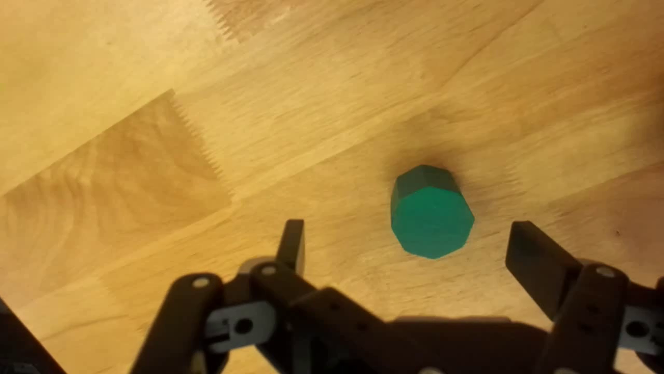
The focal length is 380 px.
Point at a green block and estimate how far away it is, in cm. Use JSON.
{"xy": [432, 214], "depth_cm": 18.3}
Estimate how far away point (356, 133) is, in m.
0.218
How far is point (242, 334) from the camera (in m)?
0.114
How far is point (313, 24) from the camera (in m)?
0.201
